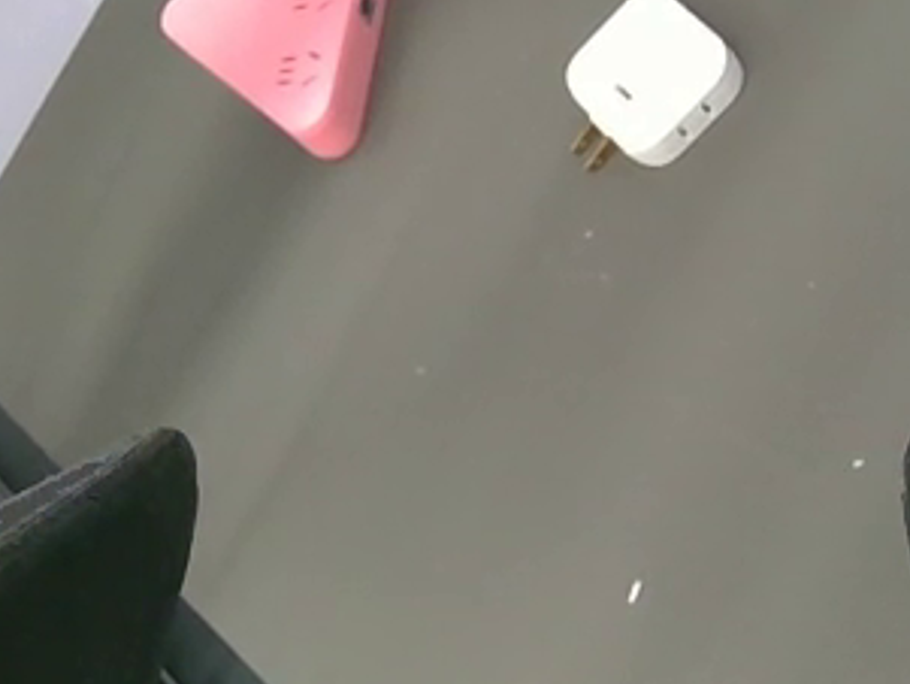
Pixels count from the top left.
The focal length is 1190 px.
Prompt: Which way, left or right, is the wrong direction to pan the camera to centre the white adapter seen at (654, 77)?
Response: left

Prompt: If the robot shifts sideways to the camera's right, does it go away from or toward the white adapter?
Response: toward

